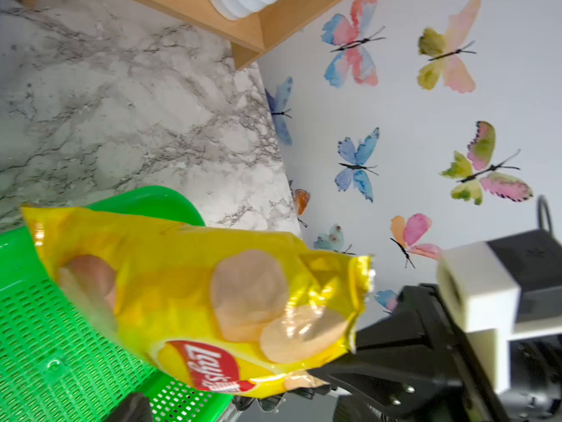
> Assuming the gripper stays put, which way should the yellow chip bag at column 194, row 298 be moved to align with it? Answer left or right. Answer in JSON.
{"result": "right"}
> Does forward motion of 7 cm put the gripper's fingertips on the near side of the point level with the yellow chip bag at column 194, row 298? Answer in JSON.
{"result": false}
